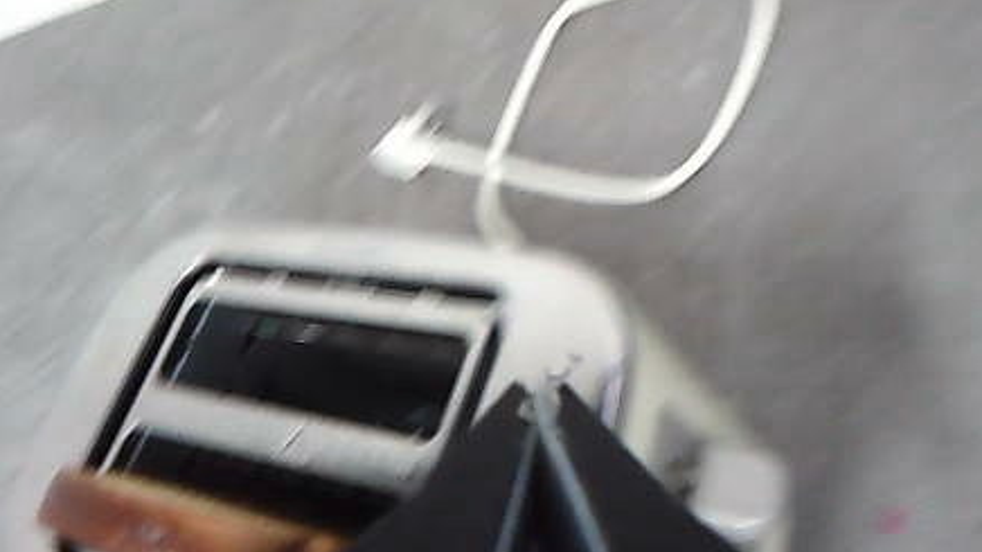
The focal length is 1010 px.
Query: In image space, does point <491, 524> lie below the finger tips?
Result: Yes.
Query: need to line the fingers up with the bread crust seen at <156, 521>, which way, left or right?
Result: Left.
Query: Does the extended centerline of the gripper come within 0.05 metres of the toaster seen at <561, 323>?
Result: No.
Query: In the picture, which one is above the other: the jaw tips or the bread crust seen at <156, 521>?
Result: The jaw tips.
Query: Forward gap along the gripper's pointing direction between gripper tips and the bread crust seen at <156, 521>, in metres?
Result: 0.139 metres.
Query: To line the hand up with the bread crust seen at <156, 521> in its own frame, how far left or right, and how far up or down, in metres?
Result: Left: 0.121 metres and down: 0.129 metres.
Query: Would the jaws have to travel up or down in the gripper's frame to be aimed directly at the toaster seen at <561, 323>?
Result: Down.
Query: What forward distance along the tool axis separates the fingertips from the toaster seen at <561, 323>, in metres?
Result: 0.160 metres.
